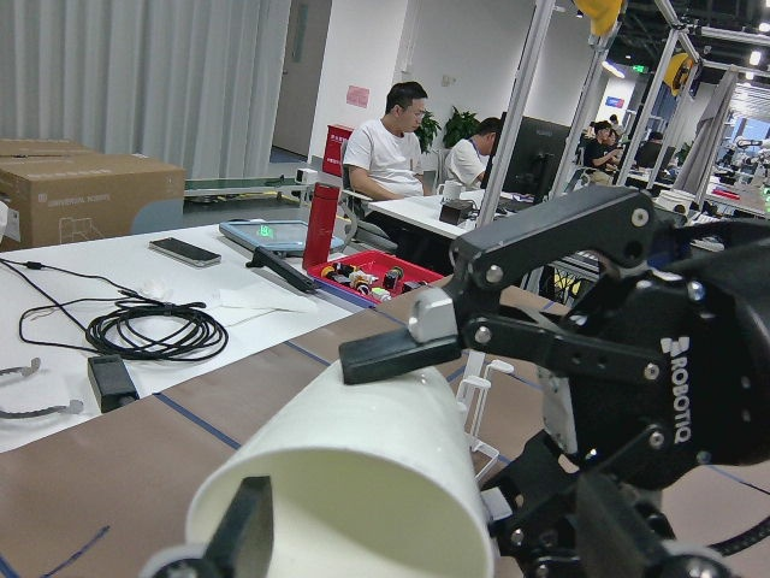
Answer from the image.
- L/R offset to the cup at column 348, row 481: 1.0 in left
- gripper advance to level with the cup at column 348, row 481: 0.8 in
